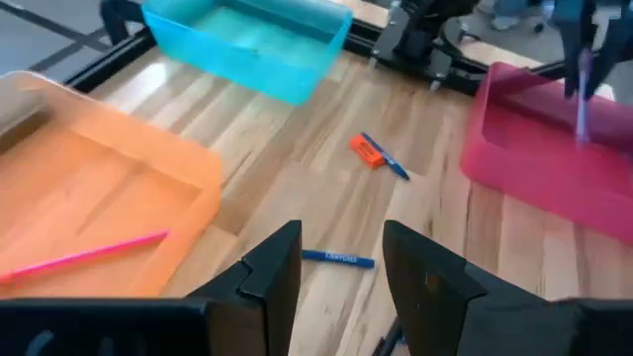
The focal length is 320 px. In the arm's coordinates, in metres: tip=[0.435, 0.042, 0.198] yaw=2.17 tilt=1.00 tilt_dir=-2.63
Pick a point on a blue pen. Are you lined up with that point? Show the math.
Blue pen: at (394, 164)
Where the gripper would land if lowered vertically: (300, 350)
Gap right in the image ≈ 0.111 m
Gap up in the image ≈ 0.215 m
Image right, in the arm's axes = (cos(yaw), sin(yaw)) = (cos(2.17), sin(2.17)) = (-0.564, 0.826)
Image up, in the arm's axes = (-sin(yaw), cos(yaw)) = (-0.826, -0.564)
Move = gap right * image right + gap up * image up = 0.111 * (-0.564, 0.826) + 0.215 * (-0.826, -0.564) = (-0.240, -0.030) m
Goal = tip + move = (0.435, 0.042) + (-0.240, -0.030) = (0.195, 0.012) m
Distance to move = sqrt((-0.240)^2 + (-0.030)^2) = 0.242 m
Lined up (within 0.02 m)? 0.242 >= 0.02, so no
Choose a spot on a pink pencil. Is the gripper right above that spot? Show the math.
Pink pencil: at (32, 270)
Where the gripper would land if lowered vertically: (300, 350)
Gap right in the image ≈ -0.242 m
Gap up in the image ≈ 0.057 m
Image right, in the arm's axes = (cos(yaw), sin(yaw)) = (cos(2.17), sin(2.17)) = (-0.564, 0.826)
Image up, in the arm's axes = (-sin(yaw), cos(yaw)) = (-0.826, -0.564)
Move = gap right * image right + gap up * image up = -0.242 * (-0.564, 0.826) + 0.057 * (-0.826, -0.564) = (0.089, -0.232) m
Goal = tip + move = (0.435, 0.042) + (0.089, -0.232) = (0.524, -0.190) m
Distance to move = sqrt(0.089^2 + (-0.232)^2) = 0.248 m
Lined up (within 0.02 m)? 0.248 >= 0.02, so no
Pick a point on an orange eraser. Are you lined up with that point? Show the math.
Orange eraser: at (368, 152)
Where the gripper would land if lowered vertically: (300, 350)
Gap right in the image ≈ 0.080 m
Gap up in the image ≈ 0.230 m
Image right, in the arm's axes = (cos(yaw), sin(yaw)) = (cos(2.17), sin(2.17)) = (-0.564, 0.826)
Image up, in the arm's axes = (-sin(yaw), cos(yaw)) = (-0.826, -0.564)
Move = gap right * image right + gap up * image up = 0.080 * (-0.564, 0.826) + 0.230 * (-0.826, -0.564) = (-0.235, -0.064) m
Goal = tip + move = (0.435, 0.042) + (-0.235, -0.064) = (0.200, -0.022) m
Distance to move = sqrt((-0.235)^2 + (-0.064)^2) = 0.244 m
Lined up (within 0.02 m)? 0.244 >= 0.02, so no
